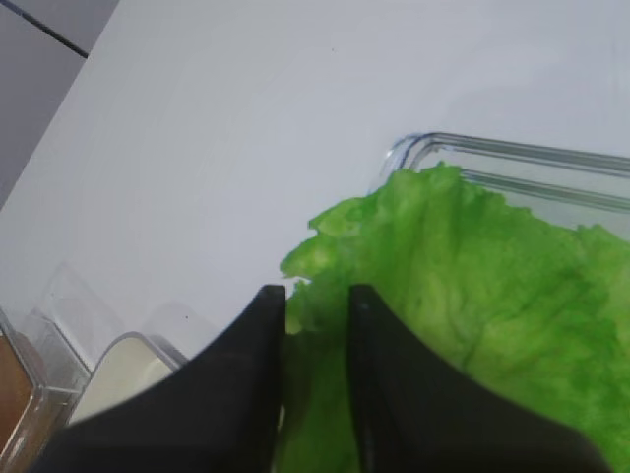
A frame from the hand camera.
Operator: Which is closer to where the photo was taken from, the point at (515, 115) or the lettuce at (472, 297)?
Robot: lettuce at (472, 297)
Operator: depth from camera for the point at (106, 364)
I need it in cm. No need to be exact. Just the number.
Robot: 29
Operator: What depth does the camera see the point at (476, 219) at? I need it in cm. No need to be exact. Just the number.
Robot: 15
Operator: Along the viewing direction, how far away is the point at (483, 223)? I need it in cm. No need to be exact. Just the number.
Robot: 15
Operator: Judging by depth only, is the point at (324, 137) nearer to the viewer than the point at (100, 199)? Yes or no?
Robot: Yes
